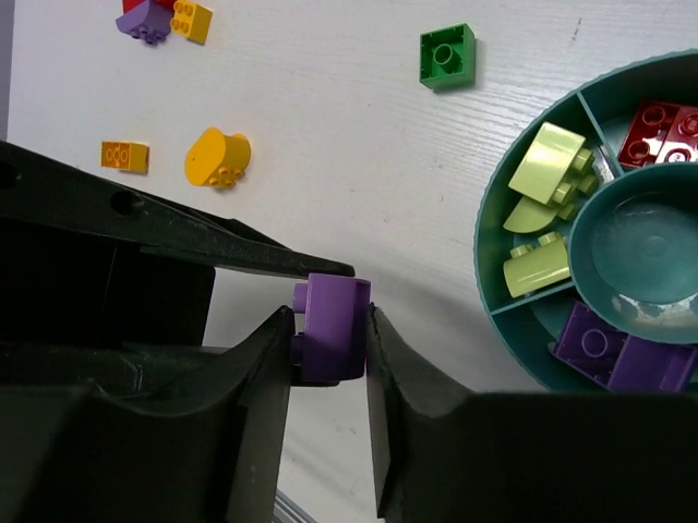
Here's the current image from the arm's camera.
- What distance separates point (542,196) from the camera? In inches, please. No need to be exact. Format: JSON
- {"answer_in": 7}
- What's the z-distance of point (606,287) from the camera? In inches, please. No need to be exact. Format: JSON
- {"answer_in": 9}
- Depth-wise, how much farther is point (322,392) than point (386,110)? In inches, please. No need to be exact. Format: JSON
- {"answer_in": 2}
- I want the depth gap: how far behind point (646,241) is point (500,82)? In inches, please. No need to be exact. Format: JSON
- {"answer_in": 2}
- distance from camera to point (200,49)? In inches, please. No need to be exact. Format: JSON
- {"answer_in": 17}
